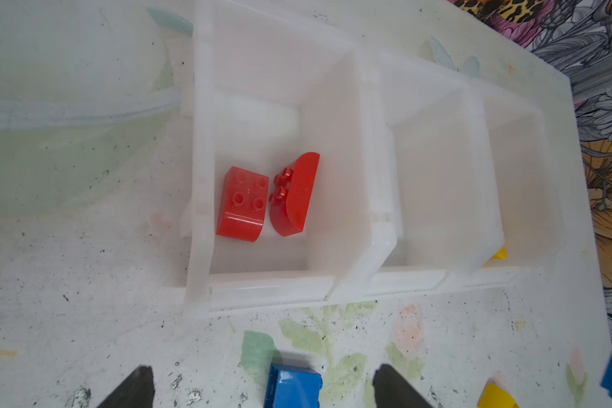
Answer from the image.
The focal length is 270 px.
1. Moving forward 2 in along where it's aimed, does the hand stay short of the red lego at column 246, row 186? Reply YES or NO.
YES
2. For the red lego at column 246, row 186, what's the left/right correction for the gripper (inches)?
Should be 0.6 in left.
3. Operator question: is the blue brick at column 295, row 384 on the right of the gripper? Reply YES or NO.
YES
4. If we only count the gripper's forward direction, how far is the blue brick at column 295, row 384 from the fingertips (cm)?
Estimated 7.0 cm.
